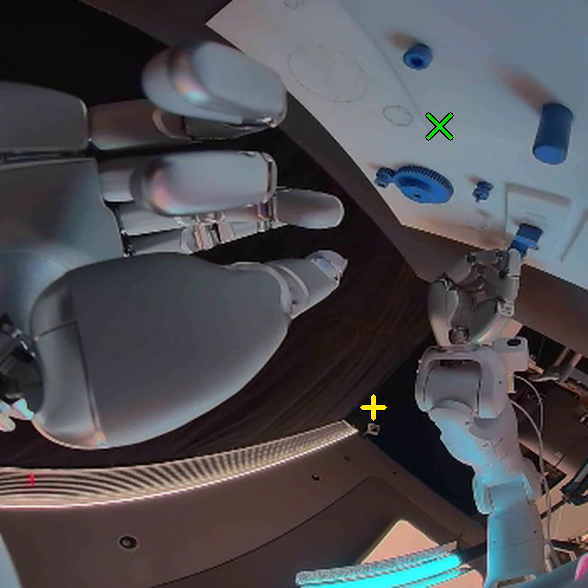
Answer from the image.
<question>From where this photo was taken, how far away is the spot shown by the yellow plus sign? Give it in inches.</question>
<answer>100.9 in</answer>
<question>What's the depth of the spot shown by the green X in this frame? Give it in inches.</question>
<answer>5.8 in</answer>
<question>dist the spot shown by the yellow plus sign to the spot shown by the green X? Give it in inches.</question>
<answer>115.6 in</answer>
